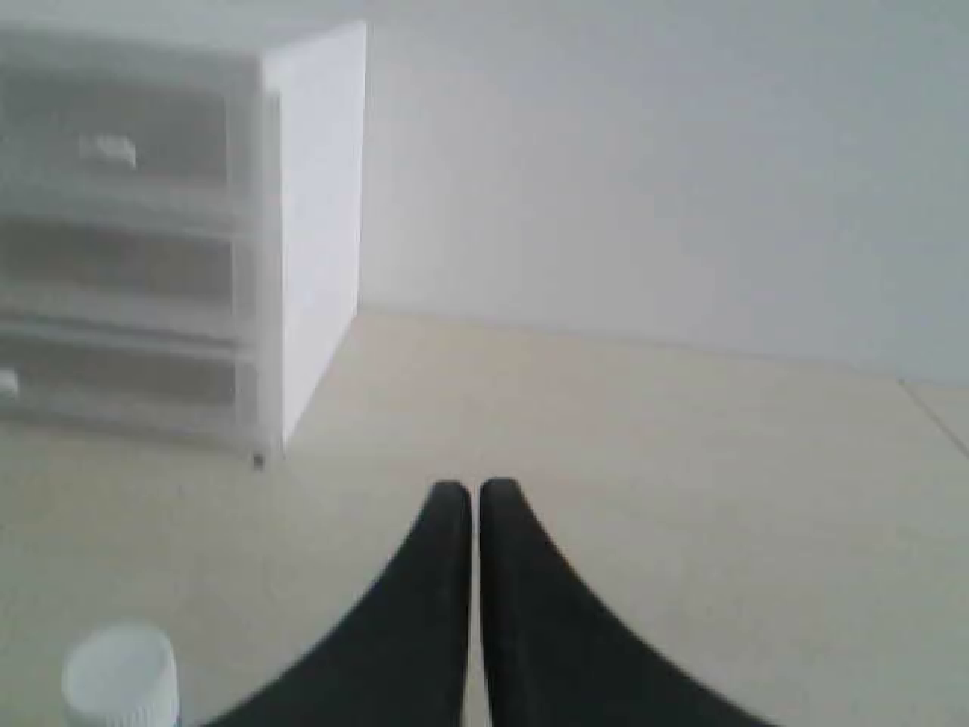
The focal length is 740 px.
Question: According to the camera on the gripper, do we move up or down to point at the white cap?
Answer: down

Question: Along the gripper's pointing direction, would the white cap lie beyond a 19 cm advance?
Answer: no

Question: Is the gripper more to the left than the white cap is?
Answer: no

